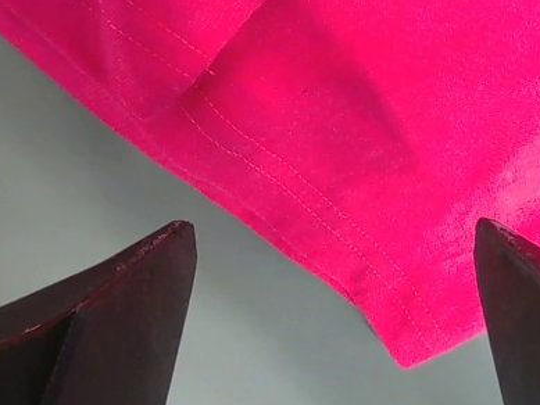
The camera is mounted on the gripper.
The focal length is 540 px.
Work out how far the point at <175, 185> is from the point at <282, 25>. (Unit: m)
0.064 meters

Based on this photo, what's the distance between the point at <482, 54> and the point at <127, 126>? (Unit: m)
0.100 meters

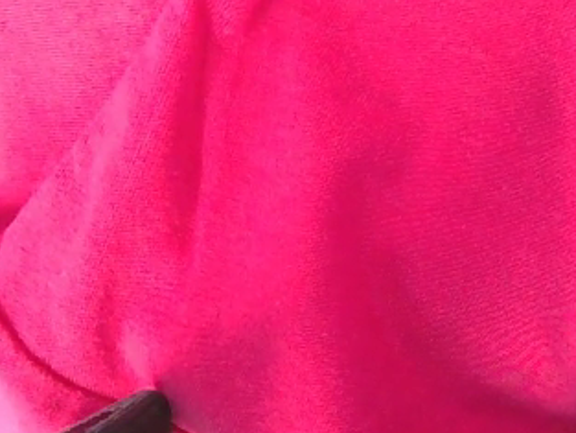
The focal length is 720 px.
Work out how far the point at <370, 93> is from the point at <162, 89>. (Unit: m)
0.038 meters

Based on this photo, what's the distance between the point at <472, 196> and the point at <94, 306>? (Unit: m)
0.077 meters

